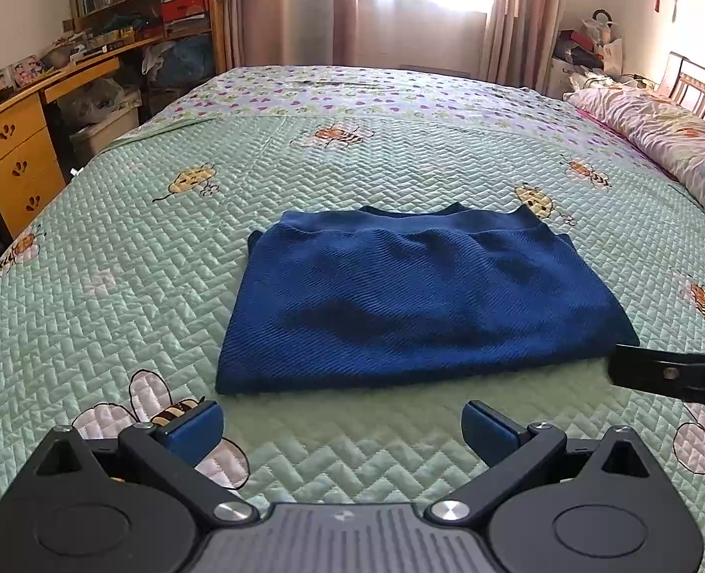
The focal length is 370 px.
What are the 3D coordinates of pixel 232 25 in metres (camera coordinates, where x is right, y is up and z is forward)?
(-0.684, 1.561, 1.712)

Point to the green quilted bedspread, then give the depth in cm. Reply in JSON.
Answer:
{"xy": [140, 281], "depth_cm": 39.5}

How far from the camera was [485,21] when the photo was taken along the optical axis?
1851 millimetres

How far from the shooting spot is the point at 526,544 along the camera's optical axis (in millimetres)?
45

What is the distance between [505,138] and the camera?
2.688 feet

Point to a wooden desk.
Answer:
(16, 143)

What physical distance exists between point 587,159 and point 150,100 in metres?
2.204

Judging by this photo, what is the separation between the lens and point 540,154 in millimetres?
769

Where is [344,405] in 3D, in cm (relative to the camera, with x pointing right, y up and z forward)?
(-0.7, -9.6, 29.1)

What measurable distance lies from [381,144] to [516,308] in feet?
1.545

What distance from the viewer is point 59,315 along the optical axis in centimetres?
34.5

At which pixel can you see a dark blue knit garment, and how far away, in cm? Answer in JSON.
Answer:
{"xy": [418, 295], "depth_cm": 36.9}

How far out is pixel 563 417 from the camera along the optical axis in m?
0.285

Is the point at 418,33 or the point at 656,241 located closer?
the point at 656,241

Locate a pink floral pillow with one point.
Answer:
(670, 137)

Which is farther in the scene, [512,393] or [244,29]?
[244,29]

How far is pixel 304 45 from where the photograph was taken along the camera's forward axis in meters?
1.919

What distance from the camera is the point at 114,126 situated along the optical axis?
5.240 feet

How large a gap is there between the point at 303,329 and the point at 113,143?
2.547 ft

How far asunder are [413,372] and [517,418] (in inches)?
4.04

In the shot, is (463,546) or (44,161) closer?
(463,546)
